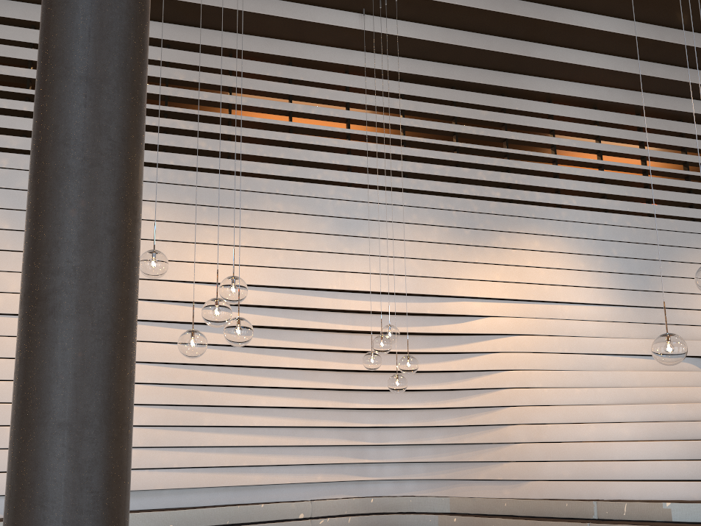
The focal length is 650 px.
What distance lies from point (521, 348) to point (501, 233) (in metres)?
1.20

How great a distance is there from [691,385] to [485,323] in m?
2.31

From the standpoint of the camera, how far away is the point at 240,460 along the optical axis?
5785mm

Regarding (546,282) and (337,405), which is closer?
(337,405)

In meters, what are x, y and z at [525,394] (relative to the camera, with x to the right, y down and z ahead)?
(1.74, 1.31, 6.38)

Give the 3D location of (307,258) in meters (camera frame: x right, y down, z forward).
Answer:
(-0.40, -0.04, 6.11)

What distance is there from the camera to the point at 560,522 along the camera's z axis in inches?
226

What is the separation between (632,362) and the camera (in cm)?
683

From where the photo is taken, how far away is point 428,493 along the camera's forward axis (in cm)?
659

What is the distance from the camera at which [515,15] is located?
6.73 meters

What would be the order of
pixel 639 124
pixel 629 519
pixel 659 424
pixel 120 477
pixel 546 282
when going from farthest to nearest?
pixel 639 124, pixel 546 282, pixel 659 424, pixel 629 519, pixel 120 477

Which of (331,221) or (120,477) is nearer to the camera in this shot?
(120,477)

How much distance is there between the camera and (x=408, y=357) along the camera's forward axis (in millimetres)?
5343

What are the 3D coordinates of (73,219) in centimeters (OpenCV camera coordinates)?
(-89, -14, 210)

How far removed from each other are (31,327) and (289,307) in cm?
403

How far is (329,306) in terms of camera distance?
6100 millimetres

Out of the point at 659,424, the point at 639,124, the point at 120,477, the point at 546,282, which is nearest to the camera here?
the point at 120,477

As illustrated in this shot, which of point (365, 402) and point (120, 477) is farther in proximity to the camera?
point (365, 402)

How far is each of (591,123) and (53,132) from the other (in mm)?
6808

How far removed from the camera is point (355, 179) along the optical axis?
21.3 ft

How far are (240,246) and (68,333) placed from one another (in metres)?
4.03

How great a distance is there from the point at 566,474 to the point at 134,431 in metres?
4.00

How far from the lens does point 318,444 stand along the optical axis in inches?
244
